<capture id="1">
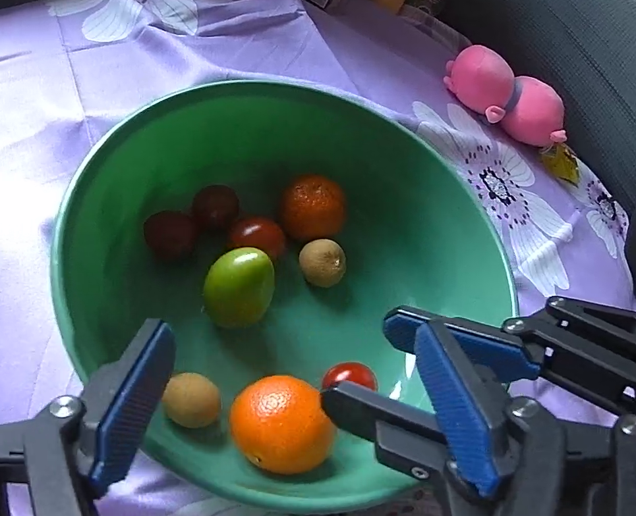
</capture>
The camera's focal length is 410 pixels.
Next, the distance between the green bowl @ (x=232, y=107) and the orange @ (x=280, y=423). roughly 157 millimeters
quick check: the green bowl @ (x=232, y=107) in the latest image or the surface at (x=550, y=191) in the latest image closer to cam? the green bowl @ (x=232, y=107) in the latest image
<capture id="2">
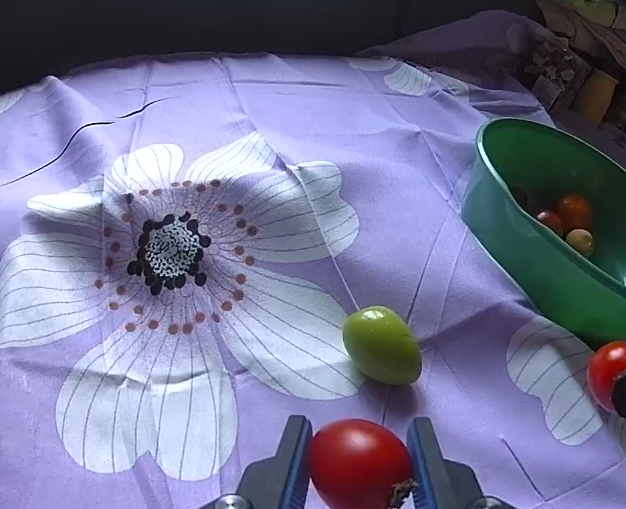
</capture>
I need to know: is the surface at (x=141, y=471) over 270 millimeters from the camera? no
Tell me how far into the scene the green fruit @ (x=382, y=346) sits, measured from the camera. roughly 190 millimeters
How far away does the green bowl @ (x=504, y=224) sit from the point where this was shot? roughly 221 millimeters
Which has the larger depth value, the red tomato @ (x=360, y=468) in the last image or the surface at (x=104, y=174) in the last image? the surface at (x=104, y=174) in the last image
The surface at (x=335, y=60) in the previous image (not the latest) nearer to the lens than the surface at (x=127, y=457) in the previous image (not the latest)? no
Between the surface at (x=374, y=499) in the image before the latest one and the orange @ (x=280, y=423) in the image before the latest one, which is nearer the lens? the surface at (x=374, y=499) in the image before the latest one
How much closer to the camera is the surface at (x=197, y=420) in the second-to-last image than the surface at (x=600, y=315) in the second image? 30 millimeters
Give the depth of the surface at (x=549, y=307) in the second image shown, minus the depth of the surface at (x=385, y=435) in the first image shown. 108 millimeters
